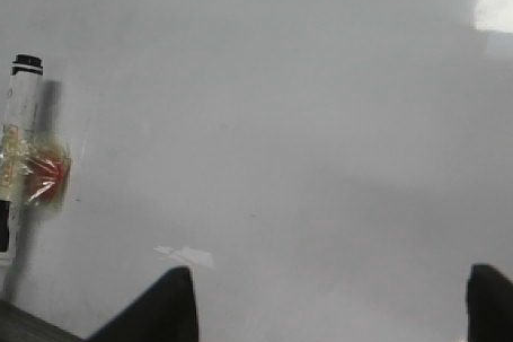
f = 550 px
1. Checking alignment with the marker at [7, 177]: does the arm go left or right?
left
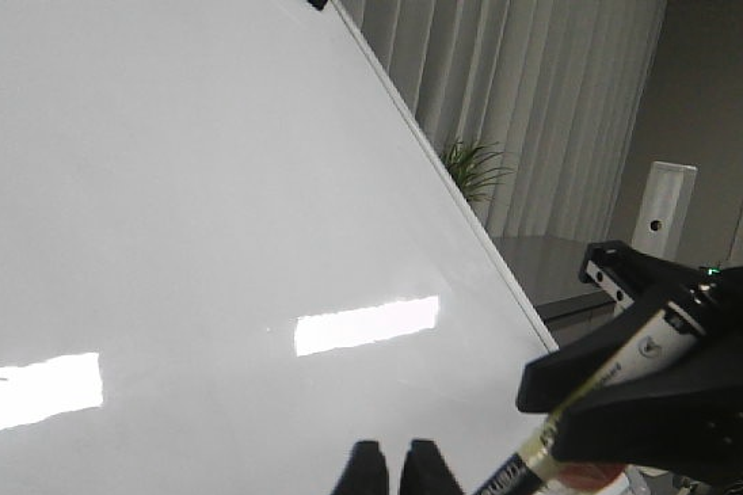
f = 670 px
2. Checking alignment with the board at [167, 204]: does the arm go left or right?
left
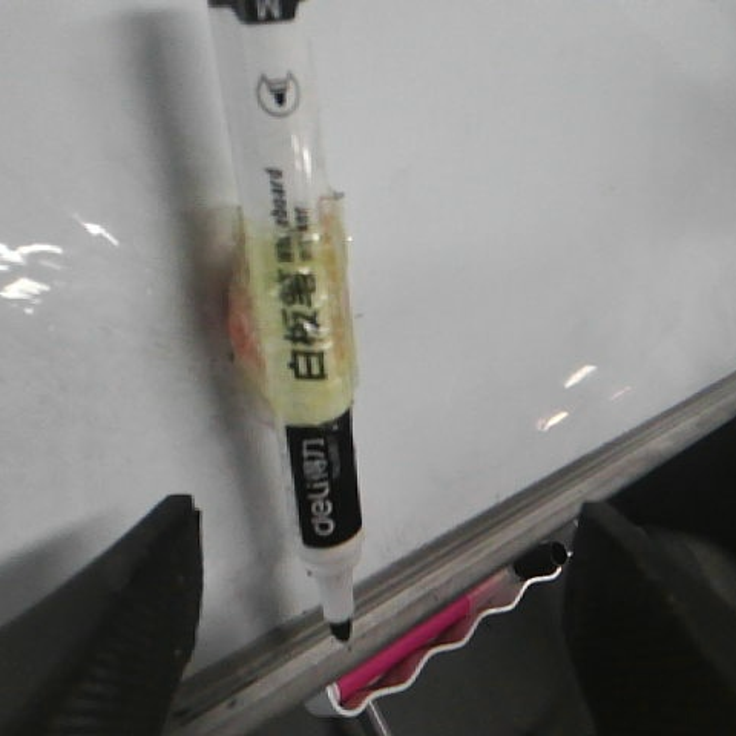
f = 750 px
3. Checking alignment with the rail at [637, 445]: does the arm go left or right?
right
